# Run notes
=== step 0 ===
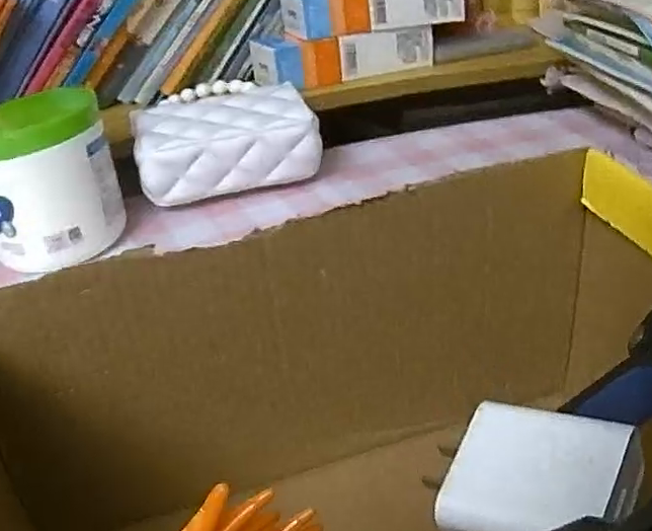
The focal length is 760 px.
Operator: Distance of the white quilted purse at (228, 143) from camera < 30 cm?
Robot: No.
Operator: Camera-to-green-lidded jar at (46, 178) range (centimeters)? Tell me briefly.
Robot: Roughly 44.3 cm.
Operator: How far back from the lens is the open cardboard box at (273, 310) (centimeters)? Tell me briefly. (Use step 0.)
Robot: About 25.9 cm from the camera.
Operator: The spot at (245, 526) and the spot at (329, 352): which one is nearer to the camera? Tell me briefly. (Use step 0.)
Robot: The spot at (245, 526), by the look of it.
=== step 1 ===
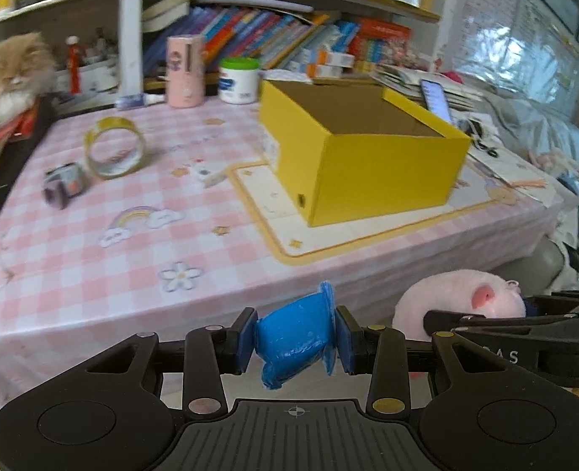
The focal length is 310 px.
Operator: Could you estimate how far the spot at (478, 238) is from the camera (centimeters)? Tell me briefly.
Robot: Roughly 45.9 cm.
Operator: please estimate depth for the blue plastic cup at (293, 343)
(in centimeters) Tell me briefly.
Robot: About 11.9 cm.
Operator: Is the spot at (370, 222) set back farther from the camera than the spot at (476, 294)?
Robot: Yes.
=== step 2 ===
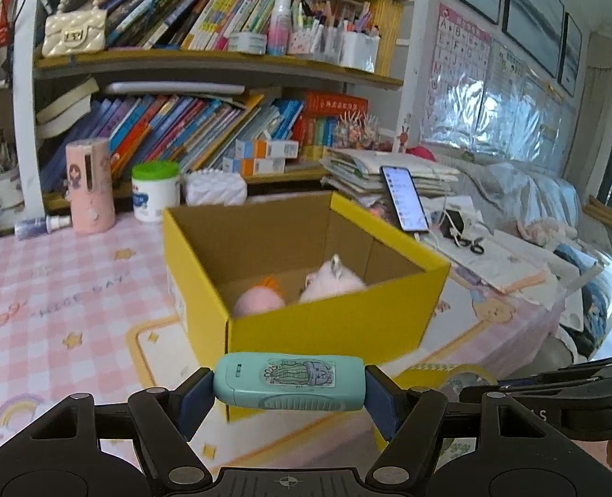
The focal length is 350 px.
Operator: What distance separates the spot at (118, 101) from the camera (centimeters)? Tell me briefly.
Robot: Around 62.8 cm.
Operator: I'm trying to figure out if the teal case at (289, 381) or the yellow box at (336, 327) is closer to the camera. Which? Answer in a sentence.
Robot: The teal case is in front.
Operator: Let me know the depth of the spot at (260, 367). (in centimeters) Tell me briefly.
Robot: Approximately 13.1 cm.
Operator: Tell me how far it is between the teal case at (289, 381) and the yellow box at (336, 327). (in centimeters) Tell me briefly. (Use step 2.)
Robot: Roughly 15.9 cm.
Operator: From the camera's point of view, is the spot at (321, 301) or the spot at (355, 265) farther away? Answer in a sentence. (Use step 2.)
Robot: I think the spot at (355, 265).
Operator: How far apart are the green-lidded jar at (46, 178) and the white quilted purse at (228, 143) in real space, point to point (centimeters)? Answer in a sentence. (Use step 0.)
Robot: The distance is about 12.5 cm.
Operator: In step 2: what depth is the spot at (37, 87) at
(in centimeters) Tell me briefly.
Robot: Estimated at 52.6 cm.
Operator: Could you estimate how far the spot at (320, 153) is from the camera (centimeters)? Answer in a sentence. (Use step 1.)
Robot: It's roughly 31.6 cm from the lens.
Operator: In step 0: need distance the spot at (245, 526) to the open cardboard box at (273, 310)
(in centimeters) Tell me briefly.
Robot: Somewhere around 12.3 cm.
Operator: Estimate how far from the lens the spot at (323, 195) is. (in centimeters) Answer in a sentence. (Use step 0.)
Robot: I'd say 53.1 cm.
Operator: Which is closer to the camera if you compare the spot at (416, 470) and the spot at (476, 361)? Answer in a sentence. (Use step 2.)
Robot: The nearer one is the spot at (416, 470).
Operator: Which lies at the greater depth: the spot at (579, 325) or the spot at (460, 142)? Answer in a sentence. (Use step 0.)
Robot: The spot at (460, 142) lies farther out.
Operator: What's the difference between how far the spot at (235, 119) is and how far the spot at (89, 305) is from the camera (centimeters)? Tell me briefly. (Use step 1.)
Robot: 35.7 cm farther.
